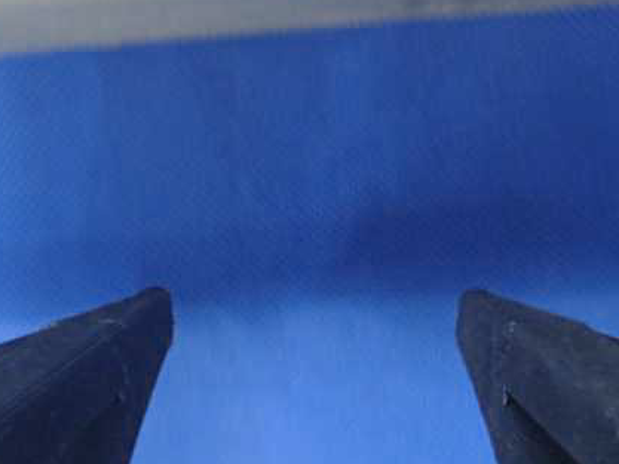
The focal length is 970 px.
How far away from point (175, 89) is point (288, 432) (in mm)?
73

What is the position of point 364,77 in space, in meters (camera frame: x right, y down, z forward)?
(0.011, -0.030, 0.190)

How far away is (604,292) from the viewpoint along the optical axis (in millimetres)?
197

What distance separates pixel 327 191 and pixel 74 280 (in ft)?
0.177

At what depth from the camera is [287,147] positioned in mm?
191

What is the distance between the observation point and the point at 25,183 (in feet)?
0.629

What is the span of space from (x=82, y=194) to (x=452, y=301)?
0.254 ft

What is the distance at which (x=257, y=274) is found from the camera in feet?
0.640

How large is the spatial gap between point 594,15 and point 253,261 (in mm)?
82

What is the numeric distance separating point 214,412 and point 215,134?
0.188ft

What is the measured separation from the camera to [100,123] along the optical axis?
190mm

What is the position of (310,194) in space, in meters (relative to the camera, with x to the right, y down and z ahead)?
(0.000, -0.007, 0.193)

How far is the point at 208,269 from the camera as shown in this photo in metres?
0.195

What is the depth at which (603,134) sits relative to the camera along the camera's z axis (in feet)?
0.632

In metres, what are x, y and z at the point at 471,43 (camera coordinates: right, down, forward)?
(0.031, -0.037, 0.190)

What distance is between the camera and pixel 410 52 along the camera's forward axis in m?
0.189

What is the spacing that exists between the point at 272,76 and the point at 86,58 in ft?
0.118

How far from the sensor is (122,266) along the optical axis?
0.194 m
